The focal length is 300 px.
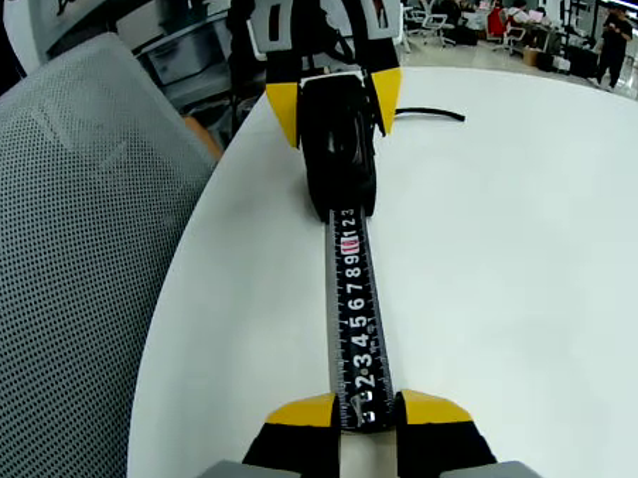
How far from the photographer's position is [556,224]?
0.166 metres

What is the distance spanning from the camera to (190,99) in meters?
0.968

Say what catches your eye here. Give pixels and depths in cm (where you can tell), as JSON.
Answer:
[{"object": "black cable", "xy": [443, 112]}, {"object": "blade", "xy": [355, 307], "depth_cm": 14.0}]

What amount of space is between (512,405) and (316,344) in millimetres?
102

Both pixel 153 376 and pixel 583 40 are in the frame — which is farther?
pixel 583 40

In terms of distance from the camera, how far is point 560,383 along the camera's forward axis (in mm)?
97

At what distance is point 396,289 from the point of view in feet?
0.521

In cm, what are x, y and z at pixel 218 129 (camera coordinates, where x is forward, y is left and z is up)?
(125.5, 47.4, 49.7)

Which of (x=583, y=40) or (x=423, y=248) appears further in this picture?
(x=583, y=40)

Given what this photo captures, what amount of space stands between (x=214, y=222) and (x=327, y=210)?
97mm

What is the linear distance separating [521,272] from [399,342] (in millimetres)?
87

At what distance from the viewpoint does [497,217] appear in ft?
0.596

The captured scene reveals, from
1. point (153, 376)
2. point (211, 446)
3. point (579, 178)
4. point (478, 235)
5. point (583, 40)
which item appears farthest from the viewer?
point (583, 40)

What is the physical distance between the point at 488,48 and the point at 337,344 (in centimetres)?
510.9

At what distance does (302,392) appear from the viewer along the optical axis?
0.129 meters

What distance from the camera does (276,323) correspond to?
0.521 ft

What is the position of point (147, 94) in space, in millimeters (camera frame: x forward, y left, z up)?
(242, 180, 145)

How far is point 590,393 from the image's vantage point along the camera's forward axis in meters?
0.087
